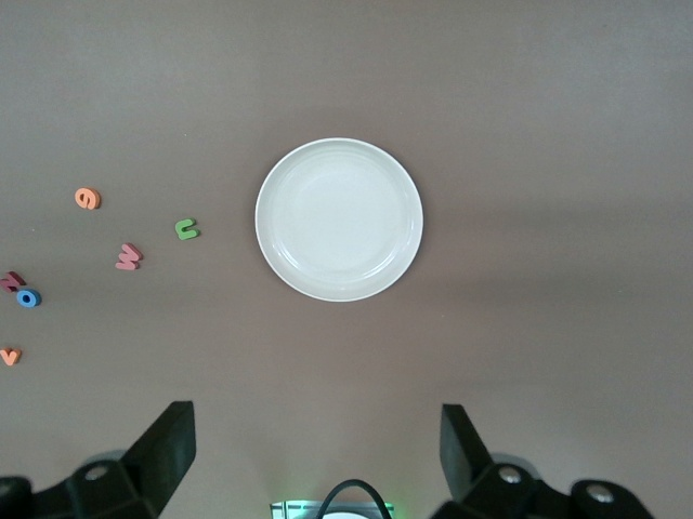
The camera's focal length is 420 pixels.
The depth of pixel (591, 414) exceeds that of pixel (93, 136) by 103 millimeters.
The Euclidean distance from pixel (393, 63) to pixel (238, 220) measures 257 millimeters.
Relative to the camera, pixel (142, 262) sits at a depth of 541 millimeters.
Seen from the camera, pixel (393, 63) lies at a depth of 460 millimeters.
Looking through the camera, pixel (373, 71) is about 463 millimeters away.
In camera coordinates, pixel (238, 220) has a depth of 520 millimeters.
